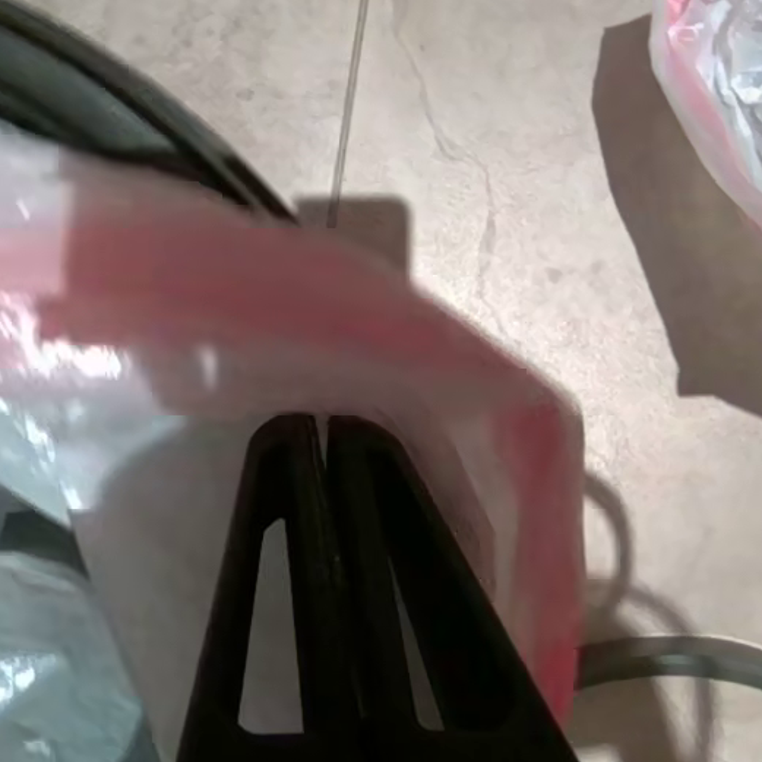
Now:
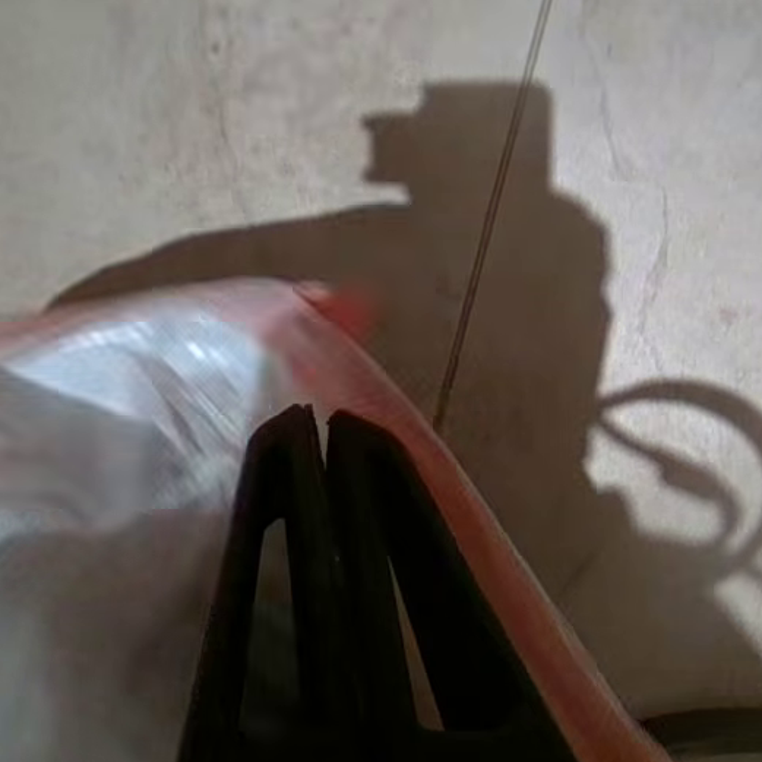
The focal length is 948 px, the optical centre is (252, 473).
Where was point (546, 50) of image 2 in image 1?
[367, 50]
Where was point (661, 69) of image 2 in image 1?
[469, 60]
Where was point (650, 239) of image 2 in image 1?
[478, 212]
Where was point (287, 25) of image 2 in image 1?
[132, 42]
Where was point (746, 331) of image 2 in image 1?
[571, 287]
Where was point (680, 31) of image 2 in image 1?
[482, 26]
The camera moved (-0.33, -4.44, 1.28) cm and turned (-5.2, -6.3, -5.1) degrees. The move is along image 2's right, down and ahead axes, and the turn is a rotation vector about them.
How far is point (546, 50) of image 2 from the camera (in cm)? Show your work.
Same point in image 1: (367, 50)
Lens distortion: small
With the camera's turn undone = (367, 50) rotated by (5.2, 6.3, 5.1) degrees = (527, -51)
Disparity in y = -51 − 50 = -101 px
Pixels from centre = -51 − 473 = -524 px
Depth = (focal length × move down − pixels from centre × move ahead) / disparity = (948 × (-4.44) − (-524) × 1.28) / (-101) = (-4209.12 − (-670.72)) / (-101) = -3538.4 / (-101) = 35.0 cm
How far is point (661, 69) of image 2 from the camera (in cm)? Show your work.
Same point in image 1: (469, 60)
Lens distortion: small
With the camera's turn undone = (469, 60) rotated by (5.2, 6.3, 5.1) degrees = (638, -36)
Disparity in y = -36 − 69 = -105 px
Pixels from centre = -36 − 473 = -509 px
Depth = (focal length × move down − pixels from centre × move ahead) / disparity = (948 × (-4.44) − (-509) × 1.28) / (-105) = (-4209.12 − (-651.52)) / (-105) = -3557.6 / (-105) = 33.9 cm
